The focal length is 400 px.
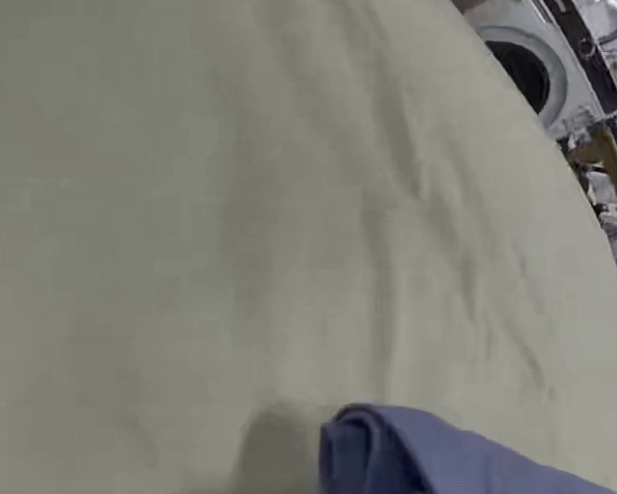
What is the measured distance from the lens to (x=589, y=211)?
0.968 metres

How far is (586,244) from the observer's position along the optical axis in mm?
650

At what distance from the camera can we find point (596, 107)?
3.741 feet

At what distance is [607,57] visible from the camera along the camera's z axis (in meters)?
1.101

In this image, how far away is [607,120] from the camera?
117.9 cm

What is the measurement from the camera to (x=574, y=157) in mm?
1343

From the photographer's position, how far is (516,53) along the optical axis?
3.747 ft
